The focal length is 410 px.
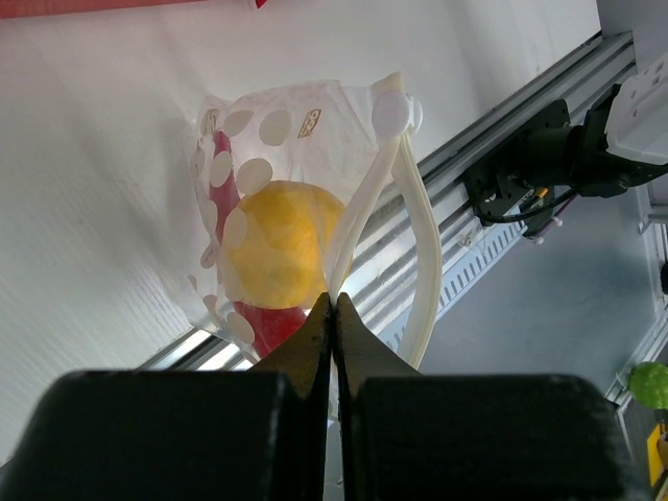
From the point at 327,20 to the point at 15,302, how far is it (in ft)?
0.967

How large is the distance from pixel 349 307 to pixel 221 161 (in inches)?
5.14

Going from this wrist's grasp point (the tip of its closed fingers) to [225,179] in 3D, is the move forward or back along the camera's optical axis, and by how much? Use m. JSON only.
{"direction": "forward", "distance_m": 0.064}

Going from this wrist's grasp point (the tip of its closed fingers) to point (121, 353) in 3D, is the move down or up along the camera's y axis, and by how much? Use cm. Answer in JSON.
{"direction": "down", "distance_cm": 4.9}

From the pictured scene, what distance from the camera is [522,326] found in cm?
51.9

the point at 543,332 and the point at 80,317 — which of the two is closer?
the point at 80,317

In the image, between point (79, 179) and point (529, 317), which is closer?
point (79, 179)

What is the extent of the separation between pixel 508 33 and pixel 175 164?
38.9 centimetres

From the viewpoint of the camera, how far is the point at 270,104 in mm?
199

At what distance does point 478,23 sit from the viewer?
41.7 centimetres

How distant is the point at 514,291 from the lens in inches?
19.70

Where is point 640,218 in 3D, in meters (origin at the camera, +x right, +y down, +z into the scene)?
(0.505, -0.059, 0.673)

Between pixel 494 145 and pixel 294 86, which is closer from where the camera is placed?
pixel 294 86

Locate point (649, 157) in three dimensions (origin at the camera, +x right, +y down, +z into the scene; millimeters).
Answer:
(261, -81, 337)

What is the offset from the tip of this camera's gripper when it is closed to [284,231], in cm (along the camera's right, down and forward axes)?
(-2.1, -2.7, 2.9)

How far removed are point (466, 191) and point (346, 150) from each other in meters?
0.302

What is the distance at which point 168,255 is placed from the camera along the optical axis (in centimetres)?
28.1

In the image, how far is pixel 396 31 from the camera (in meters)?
0.362

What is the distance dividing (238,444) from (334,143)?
149 millimetres

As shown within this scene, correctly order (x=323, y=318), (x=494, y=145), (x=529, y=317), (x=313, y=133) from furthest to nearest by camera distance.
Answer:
(x=529, y=317), (x=494, y=145), (x=313, y=133), (x=323, y=318)

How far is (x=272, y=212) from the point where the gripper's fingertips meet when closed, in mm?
57

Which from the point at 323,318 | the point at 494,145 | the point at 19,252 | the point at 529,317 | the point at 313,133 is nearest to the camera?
the point at 323,318

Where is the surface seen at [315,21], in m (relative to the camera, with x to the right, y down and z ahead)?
(-0.017, -0.183, 0.319)

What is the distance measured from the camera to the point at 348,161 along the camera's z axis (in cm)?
16.4

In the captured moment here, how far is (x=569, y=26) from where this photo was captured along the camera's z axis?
506 millimetres

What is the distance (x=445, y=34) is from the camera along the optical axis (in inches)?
15.54

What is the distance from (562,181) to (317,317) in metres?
0.403
